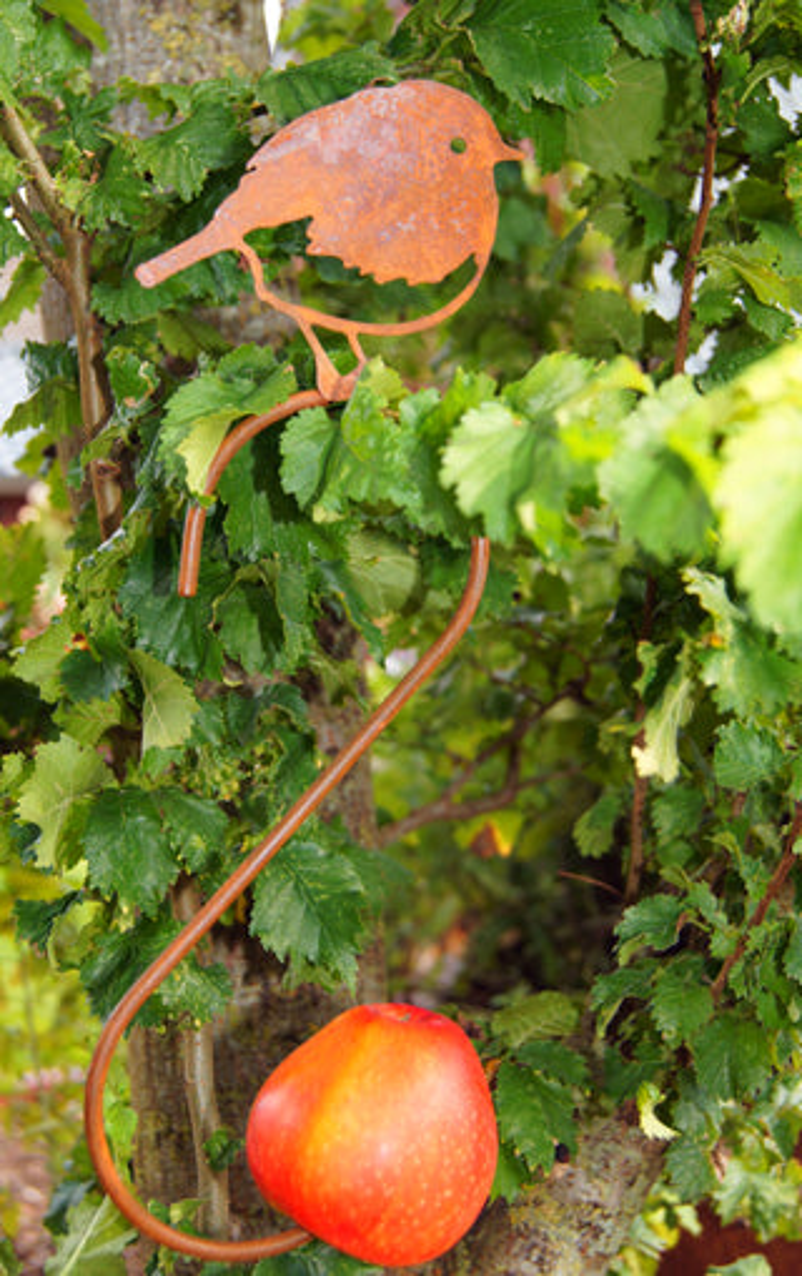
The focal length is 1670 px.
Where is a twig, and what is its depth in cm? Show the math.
Pixel: (201, 1091)
Edges: (184, 883), (216, 1234)
Apparent size = √((216 - 184)² + (1234 - 883)²) = 352 px
Physical size ≈ 12.6 cm
Depth = focal length · physical size / apparent size = 1670 · 12.6 / 352 = 59.8 cm
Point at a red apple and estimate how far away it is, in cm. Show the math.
Pixel: (377, 1134)
Edges: (367, 1262), (389, 1006)
Apparent size = √((389 - 367)² + (1262 - 1006)²) = 257 px
Physical size ≈ 7.5 cm
Depth = focal length · physical size / apparent size = 1670 · 7.5 / 257 = 48.7 cm
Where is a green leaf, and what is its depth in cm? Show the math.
Pixel: (662, 475)
Edges: (662, 387), (662, 560)
Apparent size = 560 - 387 = 173 px
Physical size ≈ 3.8 cm
Depth = focal length · physical size / apparent size = 1670 · 3.8 / 173 = 36.7 cm
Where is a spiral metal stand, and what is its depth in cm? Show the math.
Pixel: (387, 231)
Edges: (166, 1244), (407, 81)
Apparent size = √((407 - 166)² + (1244 - 81)²) = 1188 px
Physical size ≈ 35.1 cm
Depth = focal length · physical size / apparent size = 1670 · 35.1 / 1188 = 49.3 cm
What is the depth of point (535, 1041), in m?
0.638
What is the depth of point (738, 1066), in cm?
59.1
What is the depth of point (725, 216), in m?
0.648
